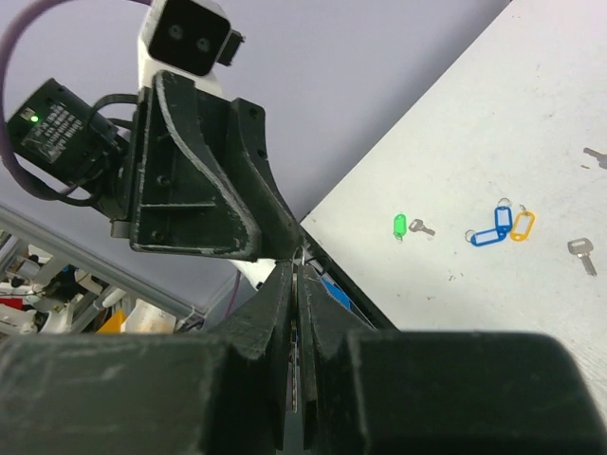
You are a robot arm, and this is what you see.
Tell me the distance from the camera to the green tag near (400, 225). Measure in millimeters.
657 mm
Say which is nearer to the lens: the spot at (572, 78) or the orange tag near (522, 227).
the orange tag near (522, 227)
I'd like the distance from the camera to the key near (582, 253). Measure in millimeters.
452 mm
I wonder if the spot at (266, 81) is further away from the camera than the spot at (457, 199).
yes
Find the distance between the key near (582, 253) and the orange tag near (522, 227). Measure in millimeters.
82 mm
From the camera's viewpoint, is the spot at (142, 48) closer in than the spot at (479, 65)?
yes
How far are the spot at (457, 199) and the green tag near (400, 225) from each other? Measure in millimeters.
103 mm
